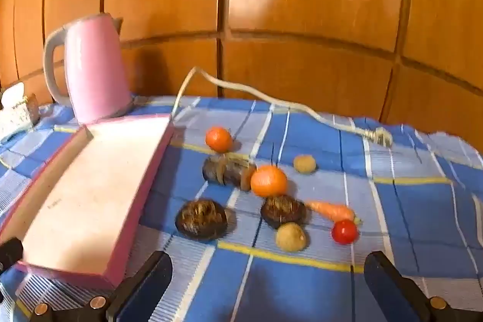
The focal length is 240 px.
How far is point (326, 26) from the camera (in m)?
0.393
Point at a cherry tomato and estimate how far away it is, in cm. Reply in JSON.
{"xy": [344, 232], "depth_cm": 21.1}
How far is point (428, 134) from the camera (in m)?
0.475
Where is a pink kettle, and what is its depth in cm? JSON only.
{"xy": [97, 87], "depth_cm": 35.2}
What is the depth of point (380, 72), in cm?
42.6
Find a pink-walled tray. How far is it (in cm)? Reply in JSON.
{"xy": [74, 220], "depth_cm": 19.9}
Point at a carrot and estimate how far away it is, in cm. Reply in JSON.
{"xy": [333, 211], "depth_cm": 23.9}
